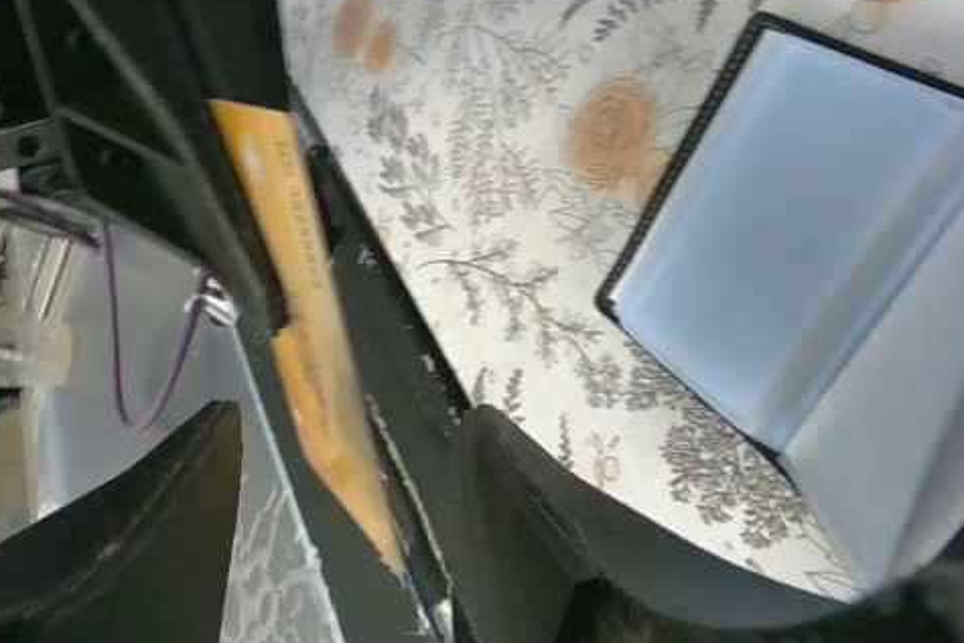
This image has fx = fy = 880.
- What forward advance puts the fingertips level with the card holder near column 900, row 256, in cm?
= 6.2
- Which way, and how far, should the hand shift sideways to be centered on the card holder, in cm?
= right 13.2
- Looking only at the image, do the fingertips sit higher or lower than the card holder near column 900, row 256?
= lower
